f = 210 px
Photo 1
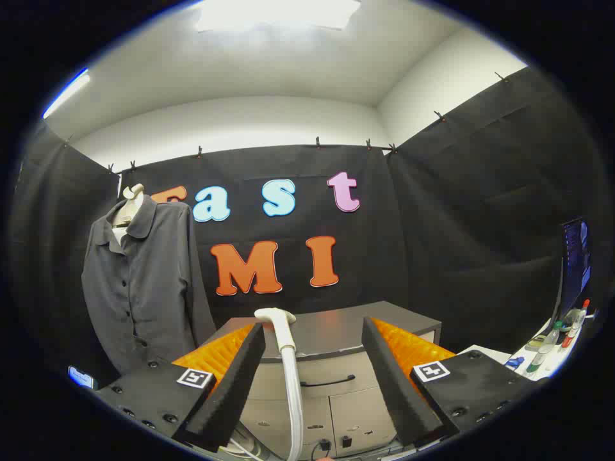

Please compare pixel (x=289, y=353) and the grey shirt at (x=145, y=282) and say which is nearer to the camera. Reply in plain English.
Checking pixel (x=289, y=353) against the grey shirt at (x=145, y=282), the one with less depth is pixel (x=289, y=353).
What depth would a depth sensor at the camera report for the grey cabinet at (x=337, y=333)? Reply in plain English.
In camera coordinates, the grey cabinet at (x=337, y=333) has a depth of 45.3 cm.
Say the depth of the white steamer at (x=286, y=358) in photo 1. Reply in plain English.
The white steamer at (x=286, y=358) in photo 1 is at a depth of 30.8 cm.
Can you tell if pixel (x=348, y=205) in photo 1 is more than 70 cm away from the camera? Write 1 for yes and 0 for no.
1
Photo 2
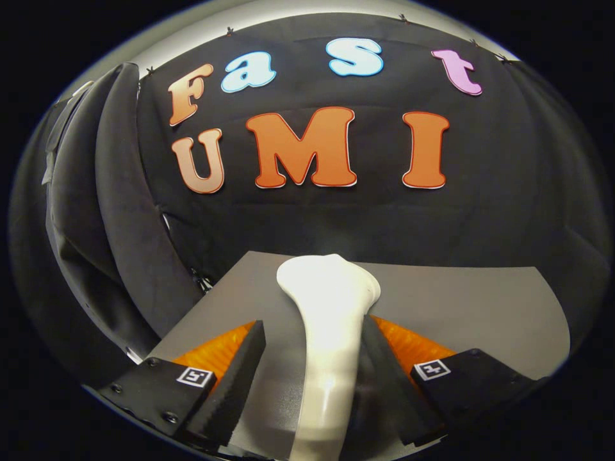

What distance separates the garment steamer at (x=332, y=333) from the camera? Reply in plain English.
Measured from the camera, the garment steamer at (x=332, y=333) is 15.1 cm away.
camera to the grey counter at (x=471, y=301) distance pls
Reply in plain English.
The range from the camera to the grey counter at (x=471, y=301) is 19.9 cm.
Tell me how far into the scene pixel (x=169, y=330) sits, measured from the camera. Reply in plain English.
The z-distance from the camera to pixel (x=169, y=330) is 20.1 cm.
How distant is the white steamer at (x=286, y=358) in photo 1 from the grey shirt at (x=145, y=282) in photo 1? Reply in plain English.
As the crow flies, the grey shirt at (x=145, y=282) in photo 1 to the white steamer at (x=286, y=358) in photo 1 is 41.8 cm.
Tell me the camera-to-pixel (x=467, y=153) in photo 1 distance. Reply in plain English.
In camera coordinates, pixel (x=467, y=153) in photo 1 has a depth of 79.8 cm.
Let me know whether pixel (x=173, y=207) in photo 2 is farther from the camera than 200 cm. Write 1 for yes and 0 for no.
0
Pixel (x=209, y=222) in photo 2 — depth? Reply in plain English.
The depth of pixel (x=209, y=222) in photo 2 is 89.0 cm.
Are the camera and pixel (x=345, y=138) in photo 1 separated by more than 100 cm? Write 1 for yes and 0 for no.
1
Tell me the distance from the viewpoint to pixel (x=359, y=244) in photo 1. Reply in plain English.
The estimated depth of pixel (x=359, y=244) in photo 1 from the camera is 125.8 cm.
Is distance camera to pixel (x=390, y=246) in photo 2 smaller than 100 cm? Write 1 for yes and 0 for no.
1
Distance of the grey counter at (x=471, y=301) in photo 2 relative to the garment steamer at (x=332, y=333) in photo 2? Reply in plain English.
distance from the garment steamer at (x=332, y=333) in photo 2 to the grey counter at (x=471, y=301) in photo 2 is roughly 20.4 cm
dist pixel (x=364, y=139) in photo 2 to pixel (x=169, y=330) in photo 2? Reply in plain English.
In the real scene, pixel (x=364, y=139) in photo 2 and pixel (x=169, y=330) in photo 2 are separated by 76.2 cm, point to point.
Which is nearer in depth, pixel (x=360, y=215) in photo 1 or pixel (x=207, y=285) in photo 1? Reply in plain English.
Of pixel (x=360, y=215) in photo 1 and pixel (x=207, y=285) in photo 1, the shallower in depth is pixel (x=207, y=285) in photo 1.
